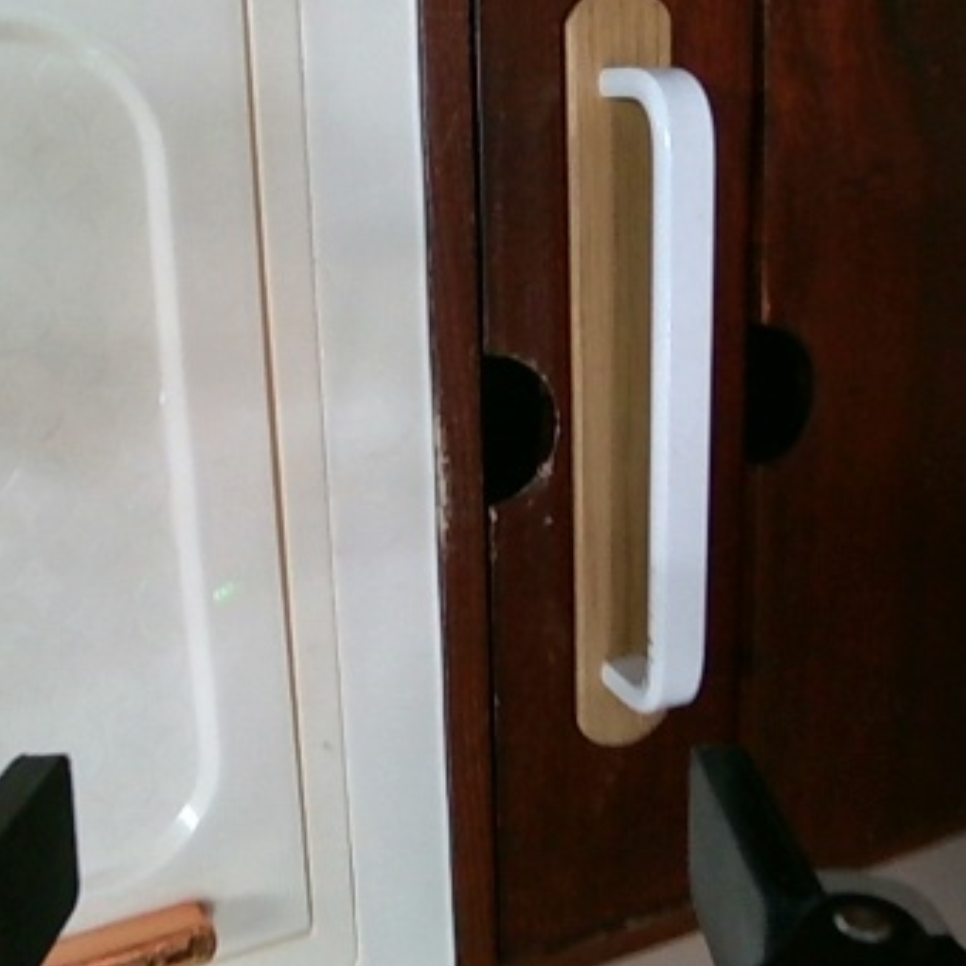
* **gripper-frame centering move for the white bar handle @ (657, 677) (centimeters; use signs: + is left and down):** (-6, 5)
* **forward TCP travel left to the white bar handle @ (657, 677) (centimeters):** 11
